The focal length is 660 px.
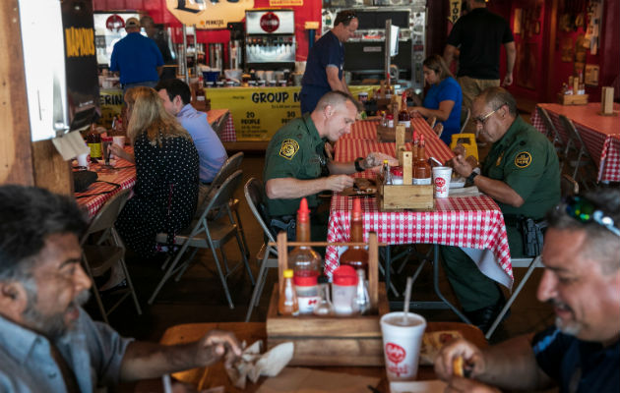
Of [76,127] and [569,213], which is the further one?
[76,127]

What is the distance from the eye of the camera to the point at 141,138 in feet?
13.3

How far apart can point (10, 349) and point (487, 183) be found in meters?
2.50

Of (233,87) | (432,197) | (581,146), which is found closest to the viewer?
(432,197)

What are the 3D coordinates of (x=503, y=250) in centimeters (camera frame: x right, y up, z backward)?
(88, -25, -302)

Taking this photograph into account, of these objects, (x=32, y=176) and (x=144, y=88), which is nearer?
(x=32, y=176)

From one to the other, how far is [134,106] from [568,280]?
11.0ft

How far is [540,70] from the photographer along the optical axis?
50.5 feet

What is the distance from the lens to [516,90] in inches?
704

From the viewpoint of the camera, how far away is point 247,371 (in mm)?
1525

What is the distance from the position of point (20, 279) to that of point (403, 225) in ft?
6.31

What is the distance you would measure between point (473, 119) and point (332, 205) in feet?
3.75

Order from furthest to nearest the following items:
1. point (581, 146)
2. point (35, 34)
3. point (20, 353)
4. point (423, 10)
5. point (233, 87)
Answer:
point (423, 10) > point (233, 87) > point (581, 146) > point (35, 34) > point (20, 353)

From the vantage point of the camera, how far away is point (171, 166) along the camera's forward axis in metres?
4.06

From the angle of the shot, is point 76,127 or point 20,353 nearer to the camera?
point 20,353

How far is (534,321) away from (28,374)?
3.02 meters

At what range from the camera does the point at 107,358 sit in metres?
1.64

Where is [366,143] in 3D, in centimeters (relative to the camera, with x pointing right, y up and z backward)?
(44, 41, -516)

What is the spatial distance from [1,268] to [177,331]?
587 mm

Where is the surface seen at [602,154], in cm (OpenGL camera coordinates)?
(231, 33, -523)

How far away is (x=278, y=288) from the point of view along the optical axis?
1741 millimetres

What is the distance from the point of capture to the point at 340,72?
717 cm

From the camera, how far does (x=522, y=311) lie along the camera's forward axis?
3.86 m
